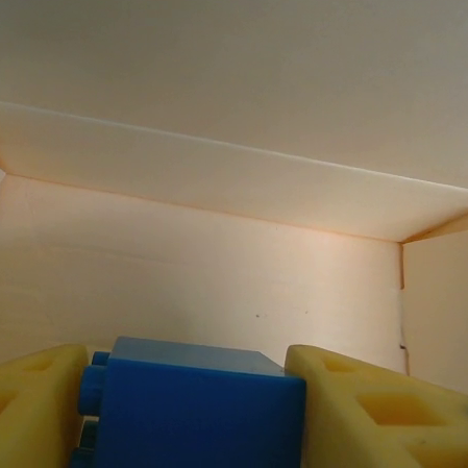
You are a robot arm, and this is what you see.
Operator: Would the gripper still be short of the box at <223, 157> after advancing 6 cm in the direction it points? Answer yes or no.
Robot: no
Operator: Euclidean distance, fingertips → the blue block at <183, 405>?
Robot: 20 mm
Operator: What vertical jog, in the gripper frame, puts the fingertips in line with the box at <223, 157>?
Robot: up 38 mm
